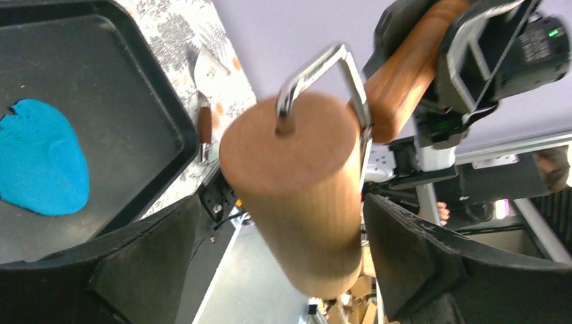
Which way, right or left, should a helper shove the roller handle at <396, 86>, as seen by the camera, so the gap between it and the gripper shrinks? left
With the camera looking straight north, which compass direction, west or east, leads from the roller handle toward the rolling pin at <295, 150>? west
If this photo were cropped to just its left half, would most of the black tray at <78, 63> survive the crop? yes
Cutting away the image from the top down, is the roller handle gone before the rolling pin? yes
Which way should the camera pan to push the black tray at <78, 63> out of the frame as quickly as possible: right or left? right
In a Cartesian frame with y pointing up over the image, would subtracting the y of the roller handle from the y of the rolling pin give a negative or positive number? negative
